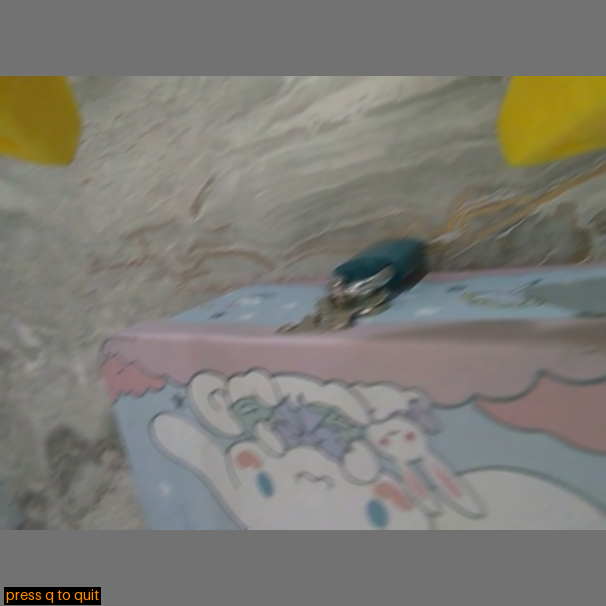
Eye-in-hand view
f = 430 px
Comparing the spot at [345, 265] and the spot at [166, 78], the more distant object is the spot at [166, 78].
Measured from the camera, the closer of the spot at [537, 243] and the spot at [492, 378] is the spot at [492, 378].
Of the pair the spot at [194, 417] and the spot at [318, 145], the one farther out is the spot at [318, 145].
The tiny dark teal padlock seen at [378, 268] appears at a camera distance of 5in.
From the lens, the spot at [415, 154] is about 6in away.
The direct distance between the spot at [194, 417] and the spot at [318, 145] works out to 4in.
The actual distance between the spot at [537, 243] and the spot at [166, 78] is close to 7in.
